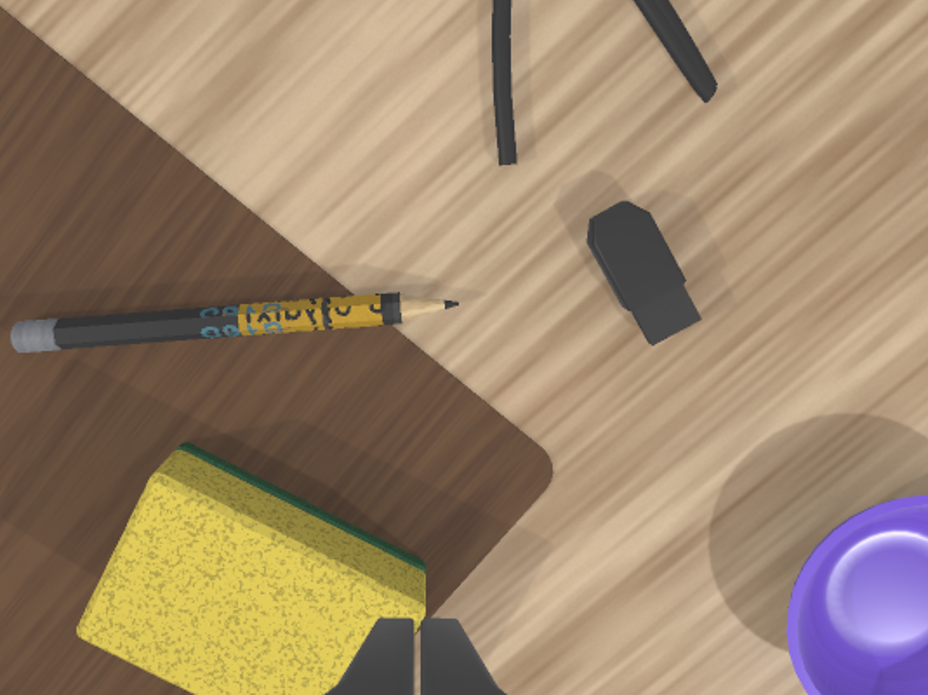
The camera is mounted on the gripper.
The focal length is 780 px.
> Left/right offset of the plug with respect to the end effector? Roughly is fine. Tell me briefly.
Maybe 6 centimetres right.
> In the image seen by the wrist camera, must the arm shift upward or downward to aim at the pencil? Answer in a sentence.
It has to go up to point at the pencil.
> how far to strafe and how far to raise or lower to aim at the point at (x=444, y=228)
Roughly is fine. Answer in a sentence.
Move the gripper 1 centimetre right and 6 centimetres up.
> How far do the fingertips need to slide left or right to match up with the sponge? Roughly is fine. Tell me briefly.
Maybe 5 centimetres left.
> camera image wise should i go up or down to be aiming at the plug
Answer in a sentence.
Go up.
> I need the approach-axis distance from the fingertips to the pencil. Roughly is fine. Tell me briefly.
11 centimetres forward.
> Horizontal and vertical move so the jaws point at the point at (x=172, y=645)? Roughly is fine. Answer in a sentence.
Translate 7 centimetres left and 6 centimetres down.
